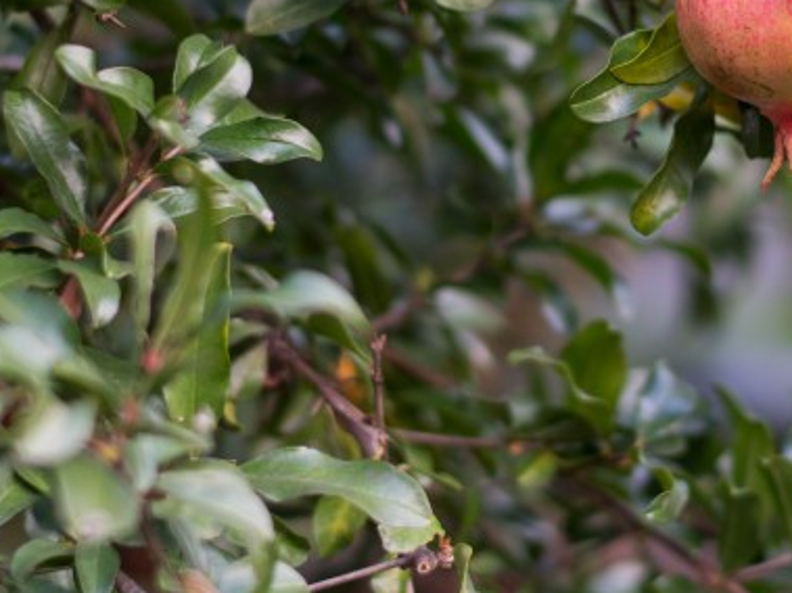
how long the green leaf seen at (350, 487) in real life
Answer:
51 millimetres
